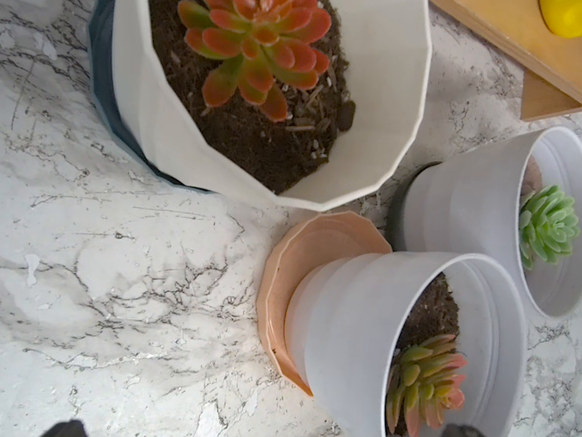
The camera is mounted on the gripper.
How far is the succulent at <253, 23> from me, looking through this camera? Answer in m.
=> Around 0.152 m.
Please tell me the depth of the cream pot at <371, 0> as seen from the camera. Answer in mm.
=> Roughly 201 mm.
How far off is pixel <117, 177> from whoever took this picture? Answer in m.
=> 0.222 m.
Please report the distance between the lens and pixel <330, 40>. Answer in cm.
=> Depth: 21.8 cm.
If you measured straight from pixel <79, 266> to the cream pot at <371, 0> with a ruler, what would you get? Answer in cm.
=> It's about 20.9 cm.
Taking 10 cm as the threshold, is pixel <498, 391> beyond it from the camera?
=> Yes
